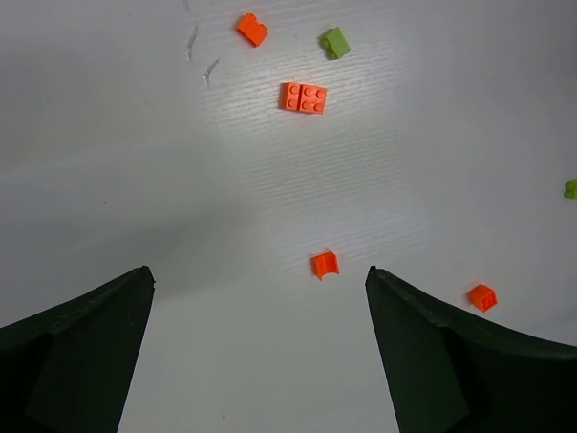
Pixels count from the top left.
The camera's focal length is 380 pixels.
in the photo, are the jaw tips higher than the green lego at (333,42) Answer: No
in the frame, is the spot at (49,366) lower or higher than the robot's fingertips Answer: Lower
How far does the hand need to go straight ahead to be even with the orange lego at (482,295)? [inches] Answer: 3.2 inches
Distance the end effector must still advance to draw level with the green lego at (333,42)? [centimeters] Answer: 15.1 centimeters
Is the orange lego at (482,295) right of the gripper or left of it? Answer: Right
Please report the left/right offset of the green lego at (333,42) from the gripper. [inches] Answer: Right by 1.7 inches
